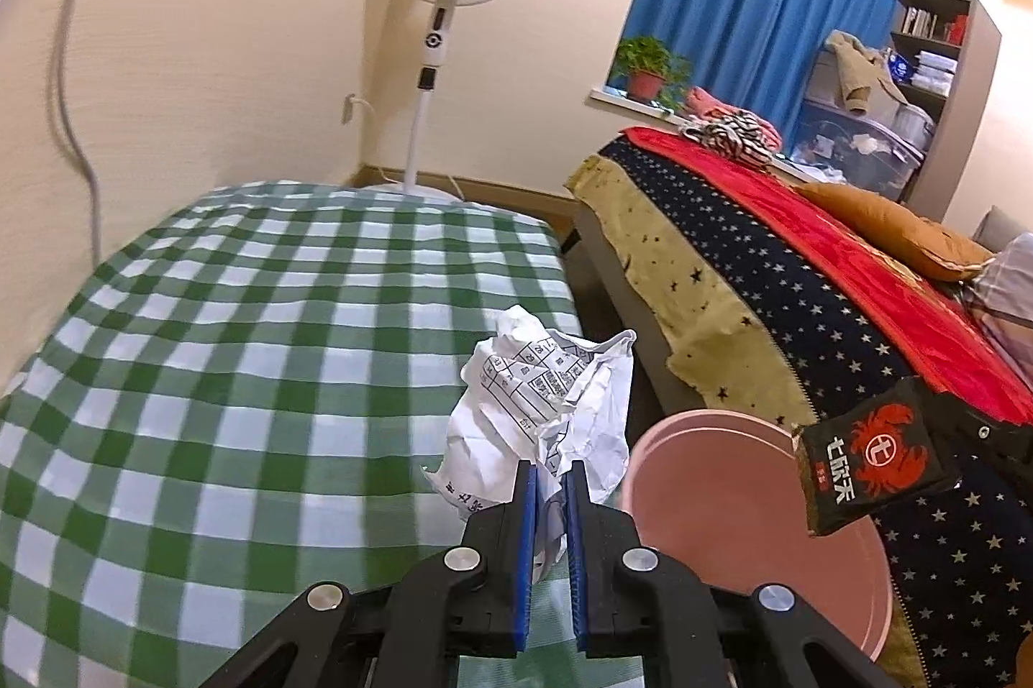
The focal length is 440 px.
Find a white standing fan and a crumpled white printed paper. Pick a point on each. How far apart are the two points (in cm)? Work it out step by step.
White standing fan: at (437, 38), depth ≈ 96.8 cm
Crumpled white printed paper: at (545, 405), depth ≈ 13.8 cm
Gap in the image plane ≈ 97.8 cm
Depth gap = 96.8 - 13.8 = 83.0 cm
Total distance = √(gap in the image plane² + depth gap²) = √(97.8² + 83.0²) = 128.3 cm
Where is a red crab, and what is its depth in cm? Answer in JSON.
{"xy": [872, 466], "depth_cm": 17.2}
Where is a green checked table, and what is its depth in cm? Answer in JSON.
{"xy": [229, 361], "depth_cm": 24.3}
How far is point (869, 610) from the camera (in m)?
0.241
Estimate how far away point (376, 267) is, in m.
0.387
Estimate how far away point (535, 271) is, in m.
0.436
